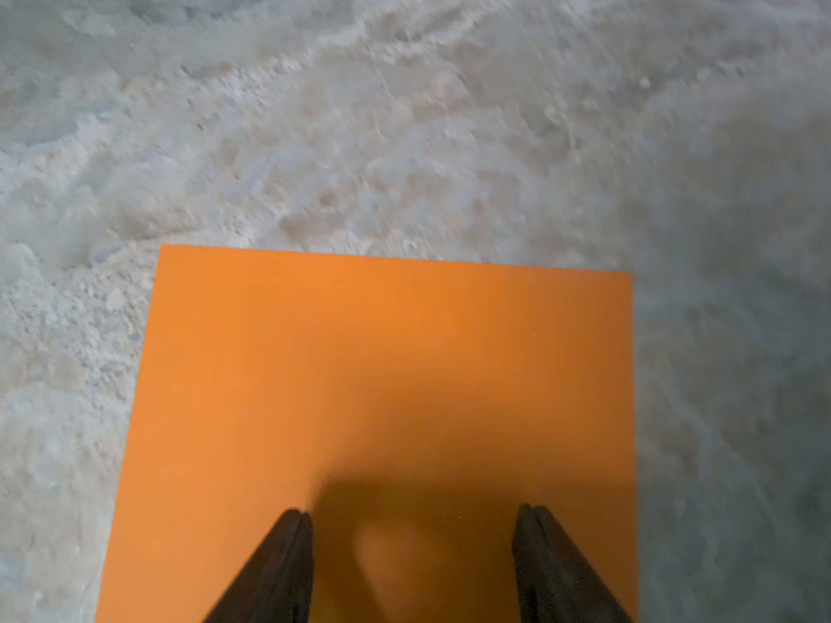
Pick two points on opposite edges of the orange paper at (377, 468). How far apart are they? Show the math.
Real size ≈ 11.9 cm
Opposite edges: (122, 468), (635, 468)
Size in the image = 635 - 122 = 513 px
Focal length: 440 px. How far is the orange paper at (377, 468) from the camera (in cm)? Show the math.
Depth = focal length × real size / size in the image = 440 × 11.9 / 513 = 10.2 cm
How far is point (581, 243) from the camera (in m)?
0.111
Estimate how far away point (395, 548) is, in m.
0.097
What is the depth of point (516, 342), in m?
0.105
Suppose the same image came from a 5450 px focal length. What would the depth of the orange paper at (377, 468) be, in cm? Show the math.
Depth = focal length × real size / size in the image = 5450 × 11.9 / 513 = 126.4 cm
